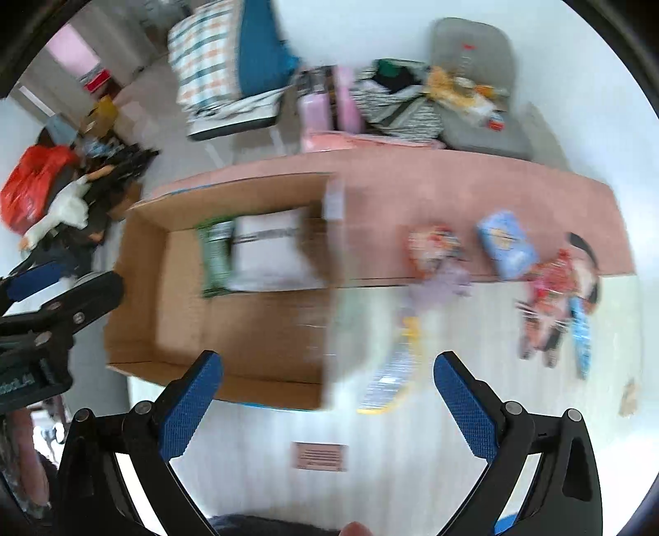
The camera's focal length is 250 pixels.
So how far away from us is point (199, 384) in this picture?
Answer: 8.4 centimetres
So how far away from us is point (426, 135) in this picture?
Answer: 75.1 centimetres
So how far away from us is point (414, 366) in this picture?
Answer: 30.4 centimetres
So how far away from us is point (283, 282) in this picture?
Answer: 29.9 centimetres
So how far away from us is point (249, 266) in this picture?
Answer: 29.9 centimetres
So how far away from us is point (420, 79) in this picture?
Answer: 73.7 centimetres
